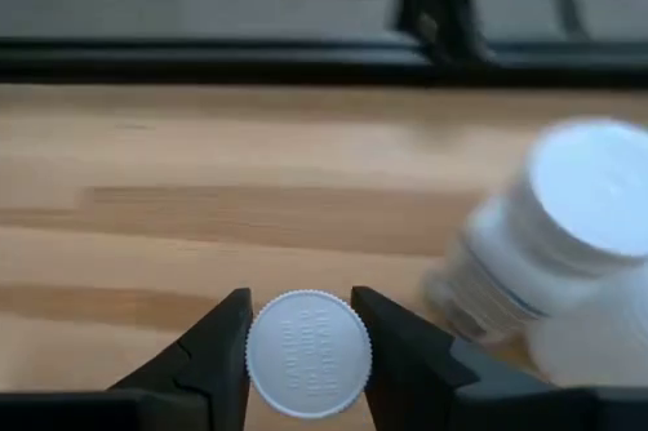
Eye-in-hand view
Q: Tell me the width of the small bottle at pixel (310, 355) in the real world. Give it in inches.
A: approximately 1.0 inches
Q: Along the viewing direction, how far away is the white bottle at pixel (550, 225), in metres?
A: approximately 0.102 metres
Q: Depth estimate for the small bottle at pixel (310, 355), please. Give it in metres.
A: approximately 0.084 metres
